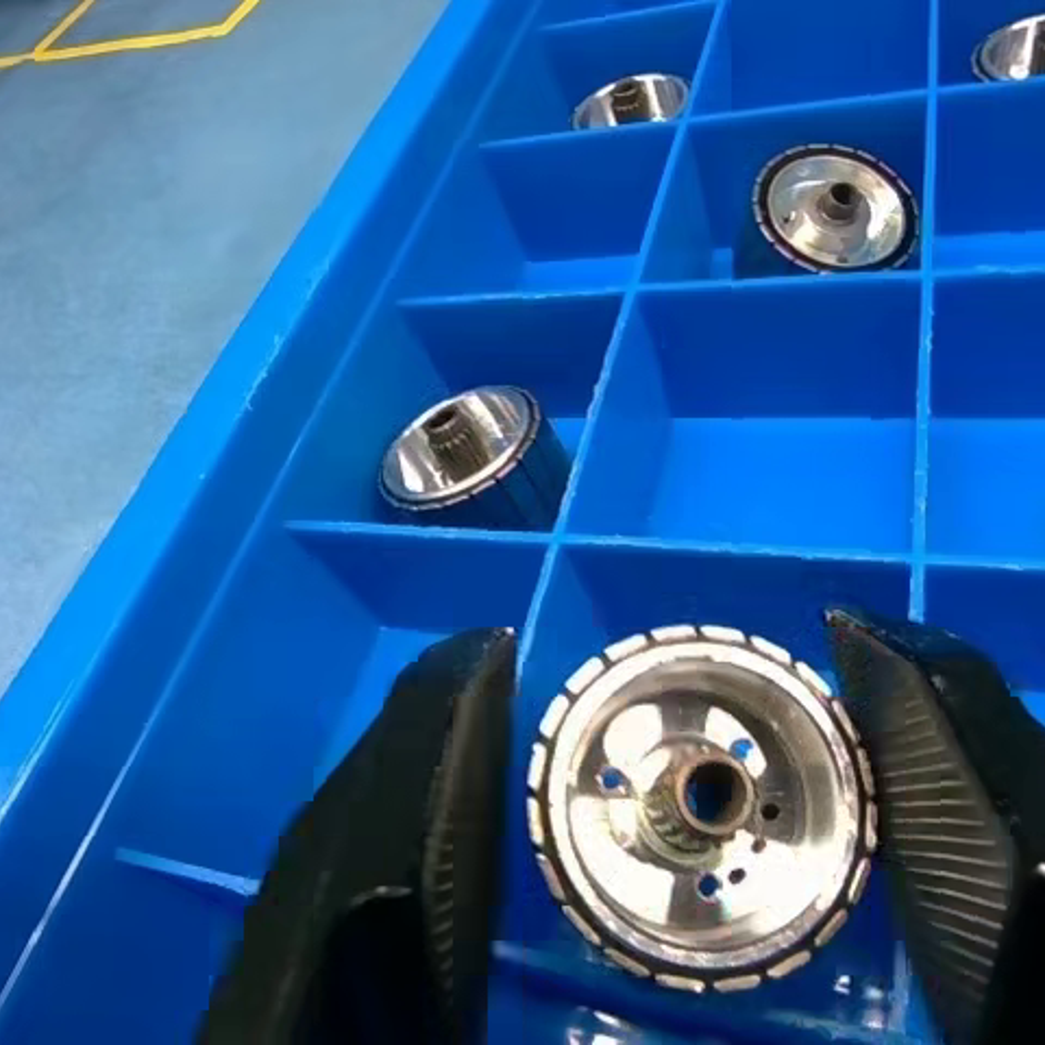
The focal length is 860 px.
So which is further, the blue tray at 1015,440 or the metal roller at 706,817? The blue tray
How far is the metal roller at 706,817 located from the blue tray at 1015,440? 0.115 m
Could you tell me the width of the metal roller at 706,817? 0.038 m
